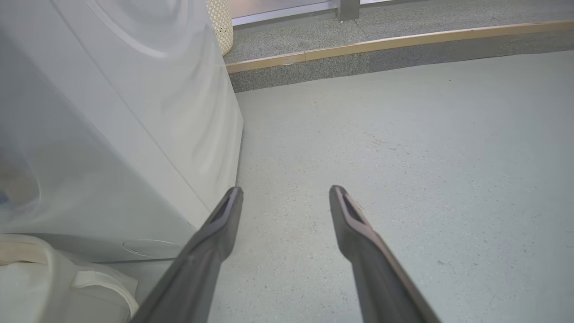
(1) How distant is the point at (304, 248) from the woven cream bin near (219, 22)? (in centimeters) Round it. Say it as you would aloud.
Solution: Sixty-nine centimetres
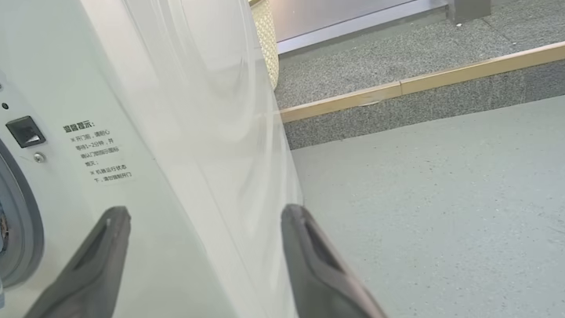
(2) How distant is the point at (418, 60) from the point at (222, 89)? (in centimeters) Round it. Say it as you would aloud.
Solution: Sixty-two centimetres
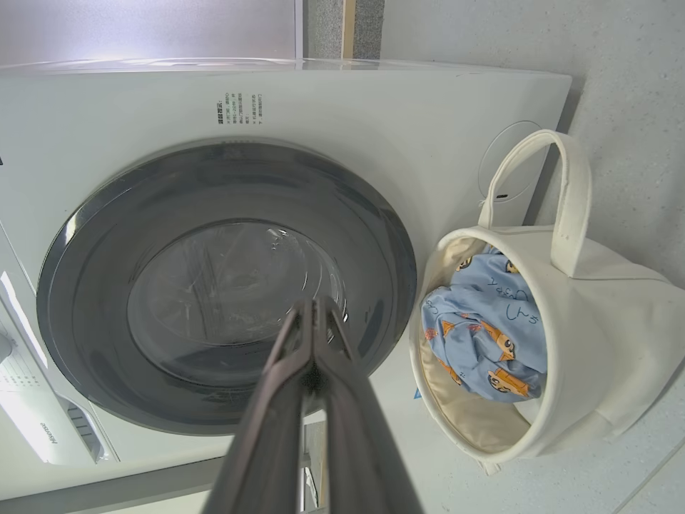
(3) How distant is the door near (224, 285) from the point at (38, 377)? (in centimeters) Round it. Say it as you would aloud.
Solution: Twenty-eight centimetres
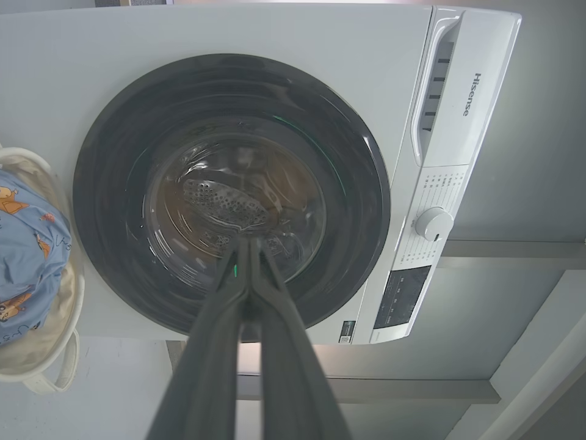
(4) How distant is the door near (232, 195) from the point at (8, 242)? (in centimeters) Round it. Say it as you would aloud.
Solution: Twenty-nine centimetres
